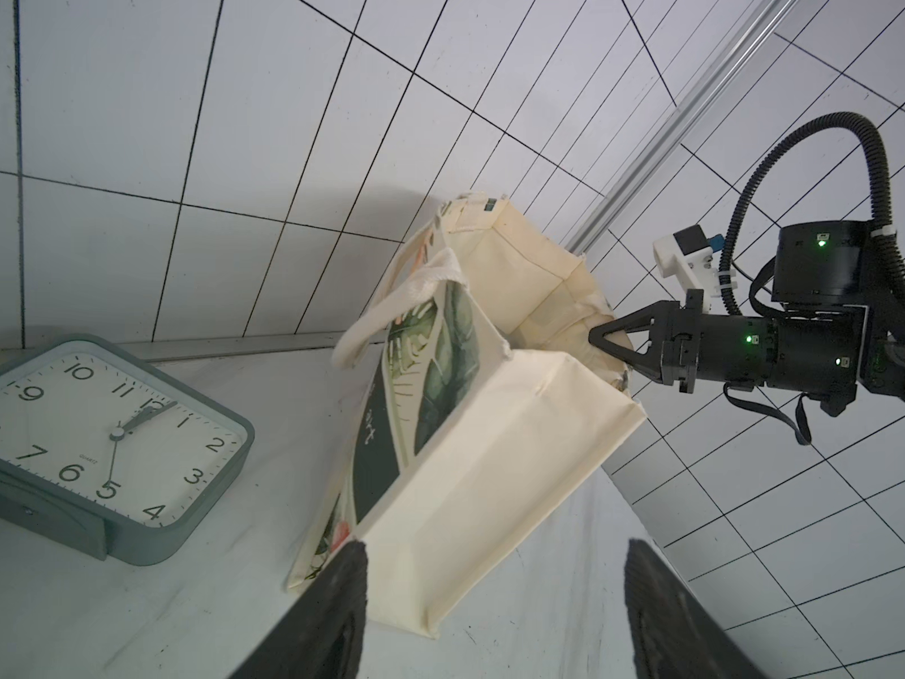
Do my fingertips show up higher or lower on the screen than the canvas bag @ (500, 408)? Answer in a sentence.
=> The fingertips are lower in the photo.
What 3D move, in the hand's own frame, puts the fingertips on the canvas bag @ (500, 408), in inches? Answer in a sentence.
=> Shift 0.3 inches to the right, 0.9 inches down and 3.4 inches forward.
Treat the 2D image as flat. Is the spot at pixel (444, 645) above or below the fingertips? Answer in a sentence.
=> In the 2D image, the spot at pixel (444, 645) is below the fingertips.
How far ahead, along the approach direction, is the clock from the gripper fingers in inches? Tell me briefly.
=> Looks like 5.0 inches.
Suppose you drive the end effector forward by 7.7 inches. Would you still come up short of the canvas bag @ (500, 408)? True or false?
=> False
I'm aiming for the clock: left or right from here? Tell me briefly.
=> Left.
